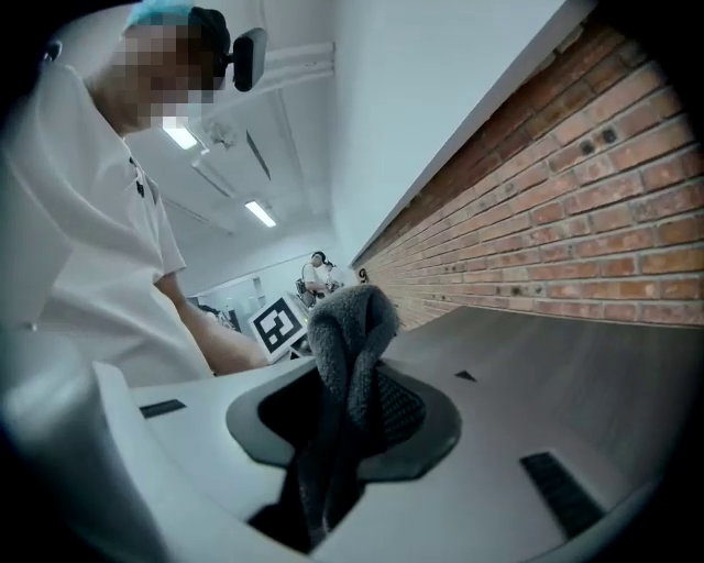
nearest pick (the surface at <297, 136>, the surface at <211, 299>): The surface at <297, 136>
camera range to the surface at <207, 294>: 3.90 m
estimated 3D distance, the surface at <297, 136> to the surface at <207, 294>: 4.64 m
